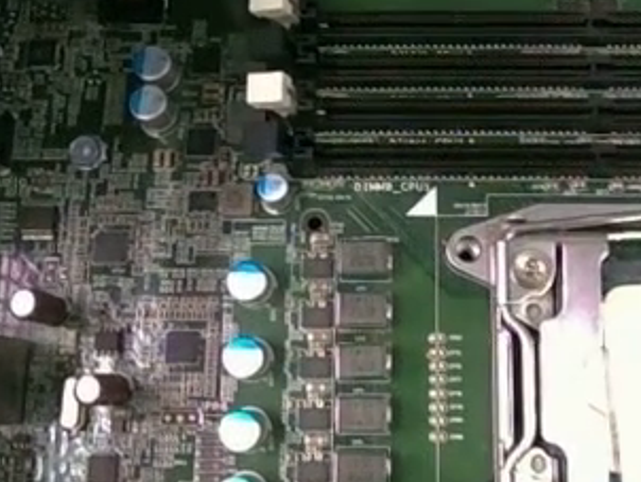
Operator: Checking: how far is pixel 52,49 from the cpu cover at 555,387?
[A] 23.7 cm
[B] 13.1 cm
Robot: B
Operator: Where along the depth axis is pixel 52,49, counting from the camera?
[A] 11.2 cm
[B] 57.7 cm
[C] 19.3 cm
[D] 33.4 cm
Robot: C
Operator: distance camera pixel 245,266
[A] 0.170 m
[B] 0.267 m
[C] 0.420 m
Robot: A
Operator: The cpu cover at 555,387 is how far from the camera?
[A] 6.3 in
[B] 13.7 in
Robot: A
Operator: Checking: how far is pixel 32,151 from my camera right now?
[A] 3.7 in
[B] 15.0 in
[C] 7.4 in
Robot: C
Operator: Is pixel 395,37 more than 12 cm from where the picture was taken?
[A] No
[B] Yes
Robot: B
